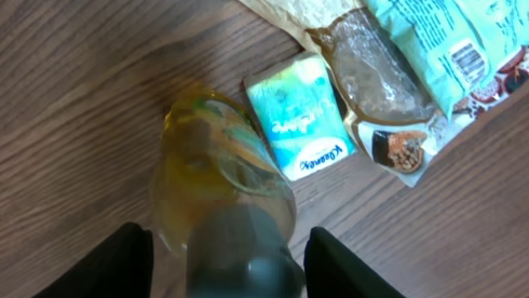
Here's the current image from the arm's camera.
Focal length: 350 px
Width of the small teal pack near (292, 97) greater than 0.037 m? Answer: Yes
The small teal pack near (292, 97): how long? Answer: Measured end to end, the small teal pack near (292, 97) is approximately 0.075 m.
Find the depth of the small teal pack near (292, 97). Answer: The camera is separated from the small teal pack near (292, 97) by 0.216 m.
